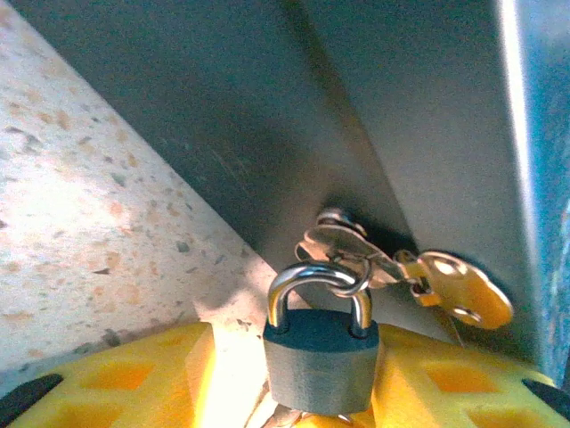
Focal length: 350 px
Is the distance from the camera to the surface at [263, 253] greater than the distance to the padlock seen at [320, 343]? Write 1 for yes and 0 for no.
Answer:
1
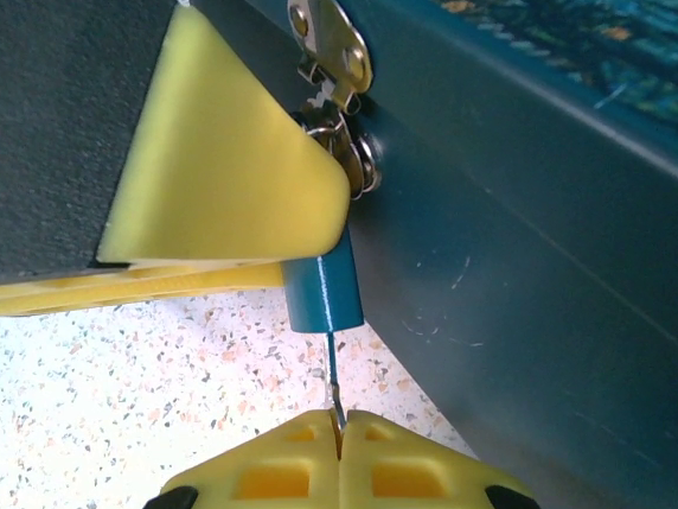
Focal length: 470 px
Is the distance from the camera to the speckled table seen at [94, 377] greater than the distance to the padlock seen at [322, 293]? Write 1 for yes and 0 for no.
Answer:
1
